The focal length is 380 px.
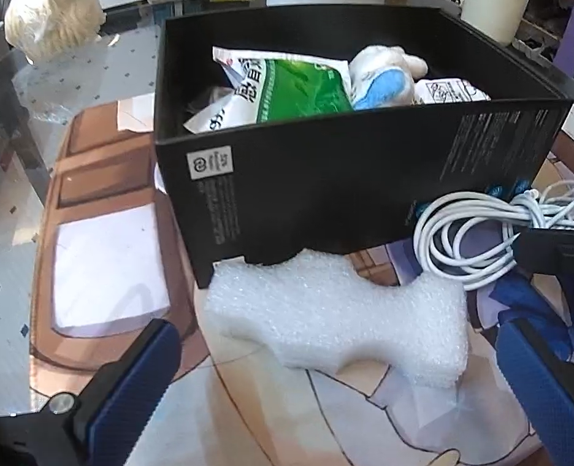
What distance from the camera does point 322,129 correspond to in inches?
4.26

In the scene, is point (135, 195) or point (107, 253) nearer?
point (107, 253)

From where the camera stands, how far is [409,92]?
0.460 feet

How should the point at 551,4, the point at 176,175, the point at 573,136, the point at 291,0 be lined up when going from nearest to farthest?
the point at 176,175 → the point at 573,136 → the point at 291,0 → the point at 551,4

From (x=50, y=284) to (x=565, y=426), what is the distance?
0.196 m

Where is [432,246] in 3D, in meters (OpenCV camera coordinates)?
(0.061, 0.006, 0.151)

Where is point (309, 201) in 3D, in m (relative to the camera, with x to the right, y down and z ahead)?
(0.008, -0.011, 0.131)

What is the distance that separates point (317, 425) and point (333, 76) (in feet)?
0.486

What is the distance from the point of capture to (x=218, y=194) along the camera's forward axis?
11.6 centimetres

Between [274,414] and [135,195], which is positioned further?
[135,195]

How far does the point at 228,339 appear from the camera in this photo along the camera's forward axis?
0.139 m

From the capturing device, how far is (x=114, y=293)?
0.151 m

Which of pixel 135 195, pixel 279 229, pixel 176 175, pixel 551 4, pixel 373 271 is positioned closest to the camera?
pixel 176 175

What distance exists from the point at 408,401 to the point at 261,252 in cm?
7.9

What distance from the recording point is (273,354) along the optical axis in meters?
0.136

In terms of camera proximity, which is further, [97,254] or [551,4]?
[551,4]

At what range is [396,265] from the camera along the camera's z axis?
0.529 feet

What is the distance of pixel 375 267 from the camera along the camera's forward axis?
16.1 cm

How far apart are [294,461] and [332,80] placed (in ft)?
0.514

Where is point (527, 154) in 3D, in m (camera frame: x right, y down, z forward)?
(0.112, -0.036, 0.148)

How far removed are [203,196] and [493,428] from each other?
0.132 metres

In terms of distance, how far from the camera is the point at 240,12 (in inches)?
6.87

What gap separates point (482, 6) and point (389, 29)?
0.753ft
